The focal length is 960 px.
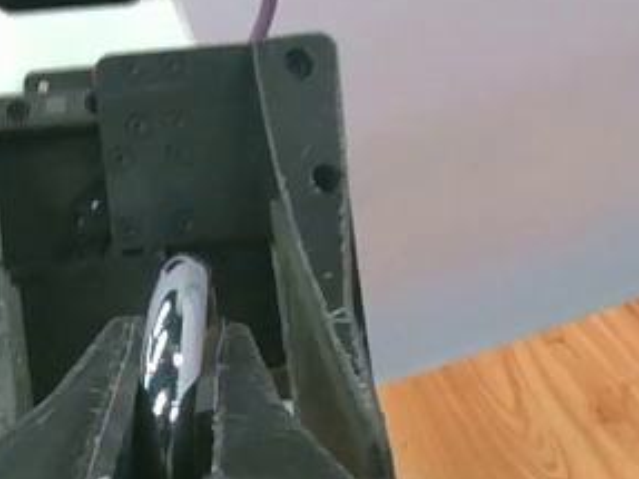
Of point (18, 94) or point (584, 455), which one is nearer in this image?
point (18, 94)

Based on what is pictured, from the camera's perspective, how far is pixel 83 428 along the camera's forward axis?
0.095m

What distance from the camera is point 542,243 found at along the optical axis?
850 millimetres

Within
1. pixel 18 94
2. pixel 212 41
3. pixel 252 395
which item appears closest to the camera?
pixel 252 395

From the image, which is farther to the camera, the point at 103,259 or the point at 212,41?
the point at 212,41

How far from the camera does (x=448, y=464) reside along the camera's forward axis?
72.9 cm

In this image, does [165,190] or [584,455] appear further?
[584,455]

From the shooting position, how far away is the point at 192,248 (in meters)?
0.239

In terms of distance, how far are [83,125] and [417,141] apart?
0.559m

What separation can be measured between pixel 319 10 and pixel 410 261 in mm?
236

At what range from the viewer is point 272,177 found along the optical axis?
0.748ft

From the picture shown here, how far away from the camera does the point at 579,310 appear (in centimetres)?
89.2

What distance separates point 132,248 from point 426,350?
664 millimetres

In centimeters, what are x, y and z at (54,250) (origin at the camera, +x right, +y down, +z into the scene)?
(-6.7, 0.3, 23.5)

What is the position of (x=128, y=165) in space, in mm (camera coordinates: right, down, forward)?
(-48, -18, 234)

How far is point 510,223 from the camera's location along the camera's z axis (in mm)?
833

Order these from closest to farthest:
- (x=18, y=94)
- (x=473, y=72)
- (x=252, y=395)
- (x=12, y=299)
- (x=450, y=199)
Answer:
(x=252, y=395)
(x=12, y=299)
(x=18, y=94)
(x=473, y=72)
(x=450, y=199)

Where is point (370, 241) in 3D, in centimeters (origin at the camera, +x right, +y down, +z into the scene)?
(4.0, 0.2, 81.2)

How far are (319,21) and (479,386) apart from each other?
317 mm

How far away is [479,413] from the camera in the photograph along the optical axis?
2.509 feet

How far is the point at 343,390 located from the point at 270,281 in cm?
6.2

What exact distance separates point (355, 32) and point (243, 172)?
501 mm

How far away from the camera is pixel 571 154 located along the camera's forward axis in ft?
2.672
